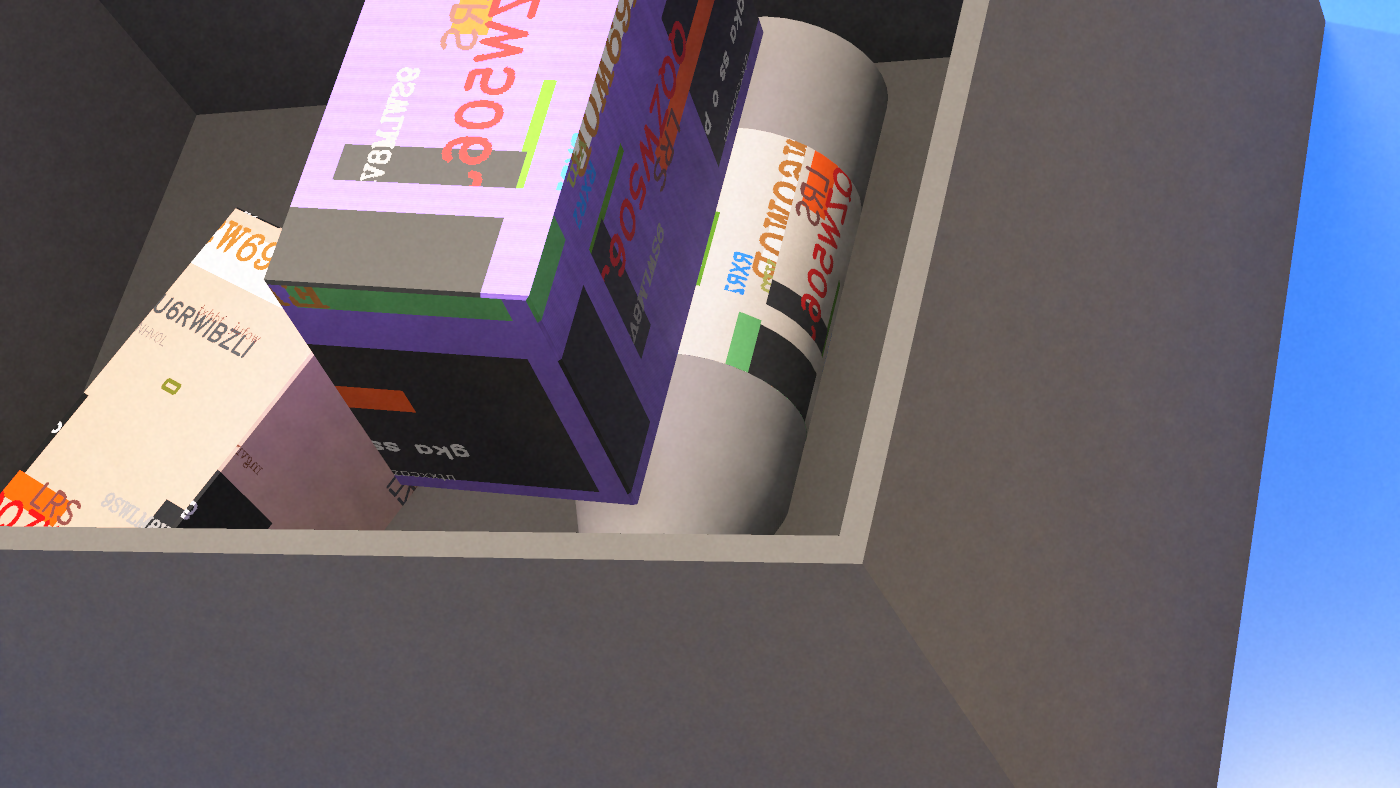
If you measured from the camera, would the spot at column 392, row 783 or the spot at column 1260, row 378 be closer?
the spot at column 392, row 783
How far does the box at column 515, row 230 lie from the point of view of this shot in inches?
23.1 in
Is the spot at column 653, row 482 less than 20 in from the camera?
nope
